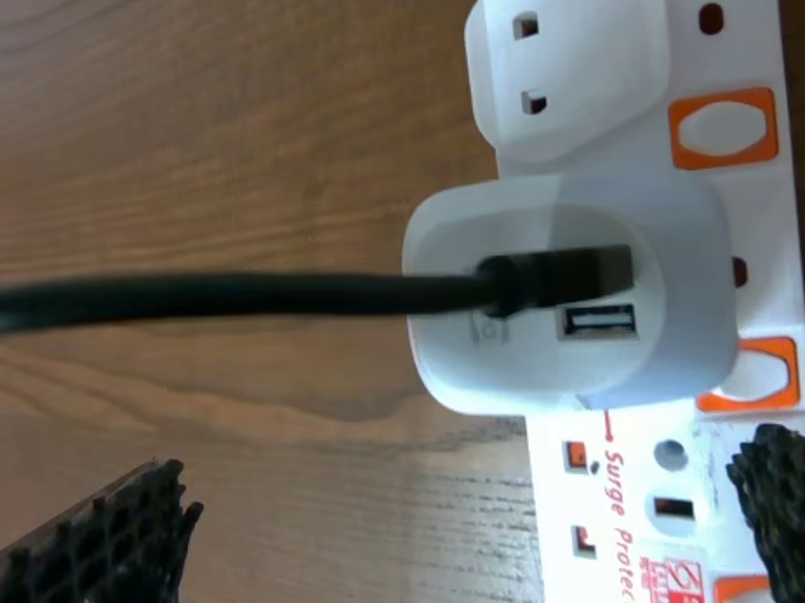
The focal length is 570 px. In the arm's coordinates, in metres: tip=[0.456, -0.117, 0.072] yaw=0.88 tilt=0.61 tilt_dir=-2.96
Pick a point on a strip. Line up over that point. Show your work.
Strip: pixel (638, 510)
Spot straight below the gripper: (546, 412)
Offset right in the image ≈ 0.024 m
Offset up in the image ≈ -0.021 m
Image right, in the arm's axes = (cos(yaw), sin(yaw)) = (cos(0.88), sin(0.88)) = (0.637, 0.771)
Image up, in the arm's axes = (-sin(yaw), cos(yaw)) = (-0.771, 0.637)
Move = offset right * image right + offset up * image up = 0.024 * (0.637, 0.771) + (-0.021) * (-0.771, 0.637) = (0.031, 0.005) m
New position = tip + move = (0.456, -0.117) + (0.031, 0.005) = (0.487, -0.112) m
Length of the move = sqrt(0.031^2 + 0.005^2) = 0.031 m
Already lined up (within 0.02 m)? 0.031 >= 0.02, so no
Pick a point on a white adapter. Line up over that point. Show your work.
White adapter: pixel (574, 299)
Spot straight below the gripper: (546, 412)
Offset right in the image ≈ 0.023 m
Offset up in the image ≈ 0.035 m
Image right, in the arm's axes = (cos(yaw), sin(yaw)) = (cos(0.88), sin(0.88)) = (0.637, 0.771)
Image up, in the arm's axes = (-sin(yaw), cos(yaw)) = (-0.771, 0.637)
Move = offset right * image right + offset up * image up = 0.023 * (0.637, 0.771) + 0.035 * (-0.771, 0.637) = (-0.012, 0.040) m
New position = tip + move = (0.456, -0.117) + (-0.012, 0.040) = (0.444, -0.077) m
Length of the move = sqrt((-0.012)^2 + 0.040^2) = 0.042 m
Already lined up (within 0.02 m)? 0.042 >= 0.02, so no
